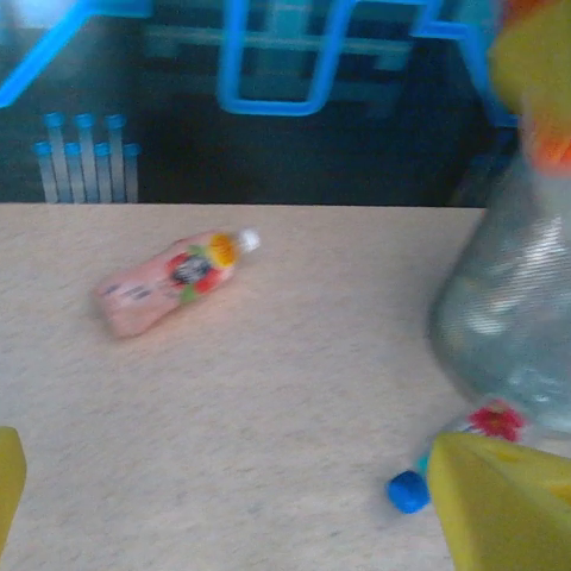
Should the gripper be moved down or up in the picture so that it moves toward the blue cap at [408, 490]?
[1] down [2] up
1
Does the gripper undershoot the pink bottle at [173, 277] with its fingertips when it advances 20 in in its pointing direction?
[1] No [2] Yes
1
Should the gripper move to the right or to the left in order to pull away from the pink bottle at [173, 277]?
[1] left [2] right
2
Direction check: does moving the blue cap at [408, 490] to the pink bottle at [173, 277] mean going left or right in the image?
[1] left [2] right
1
